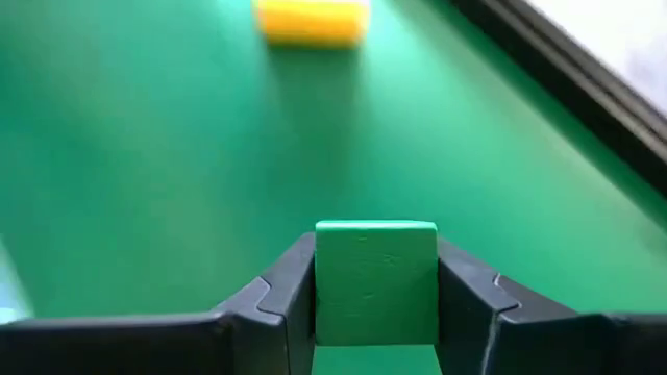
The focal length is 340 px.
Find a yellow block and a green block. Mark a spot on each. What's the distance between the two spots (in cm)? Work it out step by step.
Yellow block: pixel (311, 22), depth ≈ 20.1 cm
Green block: pixel (376, 255), depth ≈ 8.4 cm
Gap in the image plane ≈ 11.9 cm
Depth gap = 20.1 - 8.4 = 11.7 cm
Distance = sqrt(gap in the image plane^2 + depth gap^2) = sqrt(11.9^2 + 11.7^2) = 16.7 cm
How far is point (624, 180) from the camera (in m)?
0.208
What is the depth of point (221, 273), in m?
0.163
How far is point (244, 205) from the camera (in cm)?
17.7
